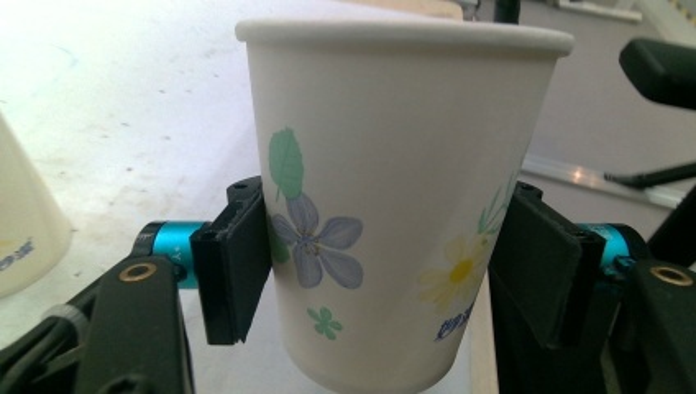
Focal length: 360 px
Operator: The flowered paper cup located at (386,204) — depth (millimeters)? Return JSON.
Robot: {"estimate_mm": 63}
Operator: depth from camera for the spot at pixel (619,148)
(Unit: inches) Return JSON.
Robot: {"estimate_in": 49.5}
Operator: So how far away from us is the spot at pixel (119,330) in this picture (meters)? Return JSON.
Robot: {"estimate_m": 0.053}
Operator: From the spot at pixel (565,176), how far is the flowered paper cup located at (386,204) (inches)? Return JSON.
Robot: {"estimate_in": 50.3}
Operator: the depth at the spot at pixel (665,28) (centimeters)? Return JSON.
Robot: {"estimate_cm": 219.8}
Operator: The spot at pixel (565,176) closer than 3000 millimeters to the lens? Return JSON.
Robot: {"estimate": true}
